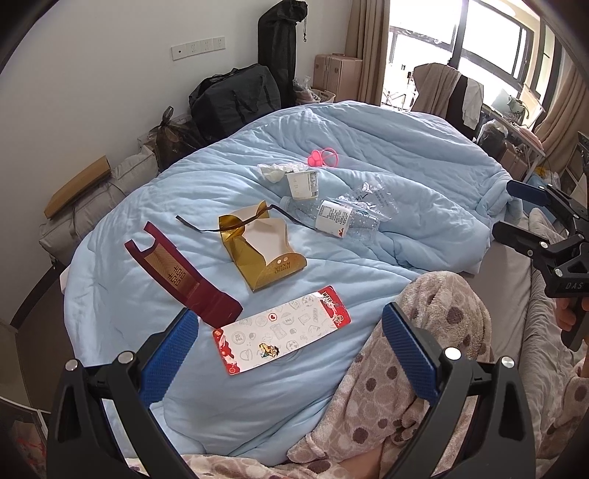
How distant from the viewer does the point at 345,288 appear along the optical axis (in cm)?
36.2

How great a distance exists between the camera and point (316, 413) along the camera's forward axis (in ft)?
0.85

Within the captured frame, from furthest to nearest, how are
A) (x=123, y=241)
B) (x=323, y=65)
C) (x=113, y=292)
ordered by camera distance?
1. (x=323, y=65)
2. (x=123, y=241)
3. (x=113, y=292)

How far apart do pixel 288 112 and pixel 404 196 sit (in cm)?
49.1

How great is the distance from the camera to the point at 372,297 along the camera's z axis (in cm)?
35.8

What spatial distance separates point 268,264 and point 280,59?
146.6 centimetres

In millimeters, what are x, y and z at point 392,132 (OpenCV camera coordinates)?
(312, -352, 583)

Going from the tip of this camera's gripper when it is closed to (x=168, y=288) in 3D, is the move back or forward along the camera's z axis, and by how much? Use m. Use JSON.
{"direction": "forward", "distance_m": 0.121}

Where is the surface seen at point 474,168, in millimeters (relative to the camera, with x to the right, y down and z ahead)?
(561, -238, 491)

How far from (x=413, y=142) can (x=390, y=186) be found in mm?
253

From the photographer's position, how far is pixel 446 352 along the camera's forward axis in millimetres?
63

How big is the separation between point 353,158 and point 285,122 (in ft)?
0.80

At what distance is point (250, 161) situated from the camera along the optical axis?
21.77 inches

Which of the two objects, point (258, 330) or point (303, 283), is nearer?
point (258, 330)

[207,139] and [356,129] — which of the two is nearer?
[356,129]

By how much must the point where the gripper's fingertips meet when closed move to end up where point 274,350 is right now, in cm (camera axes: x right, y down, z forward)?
(-2.2, 10.2, 14.6)

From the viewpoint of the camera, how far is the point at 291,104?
4.549 feet

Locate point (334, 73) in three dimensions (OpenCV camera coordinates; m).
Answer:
(0.350, -1.395, 1.406)

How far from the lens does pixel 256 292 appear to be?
0.33 metres

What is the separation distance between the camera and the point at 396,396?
8.35 inches

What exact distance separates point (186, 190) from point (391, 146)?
22.97 inches

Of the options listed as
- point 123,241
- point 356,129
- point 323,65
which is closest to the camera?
point 123,241

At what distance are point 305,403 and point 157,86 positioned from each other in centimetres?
138.2

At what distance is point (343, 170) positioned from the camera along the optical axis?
49.9 cm

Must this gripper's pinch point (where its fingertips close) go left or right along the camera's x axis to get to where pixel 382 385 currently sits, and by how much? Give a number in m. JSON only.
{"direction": "right", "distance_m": 0.118}

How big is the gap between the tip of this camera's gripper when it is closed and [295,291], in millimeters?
220
